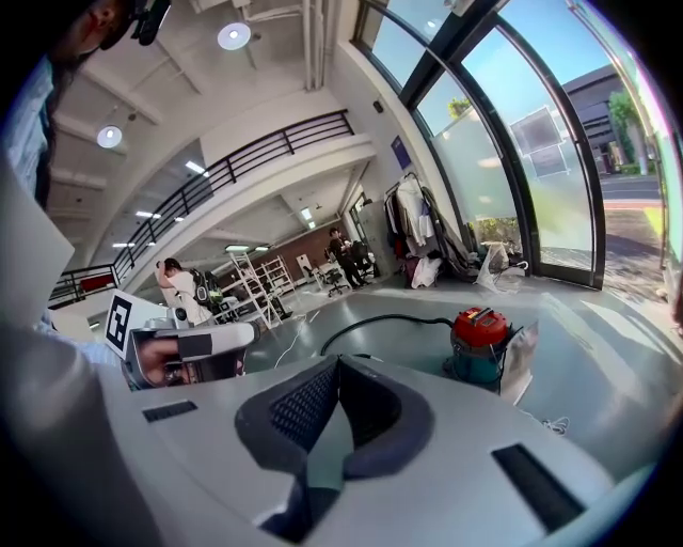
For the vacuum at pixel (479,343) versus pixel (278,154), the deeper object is pixel (278,154).
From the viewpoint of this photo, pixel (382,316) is six feet away.
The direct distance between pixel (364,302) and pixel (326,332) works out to three feet.
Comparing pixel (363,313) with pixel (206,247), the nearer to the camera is pixel (363,313).
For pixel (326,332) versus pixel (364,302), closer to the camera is pixel (326,332).
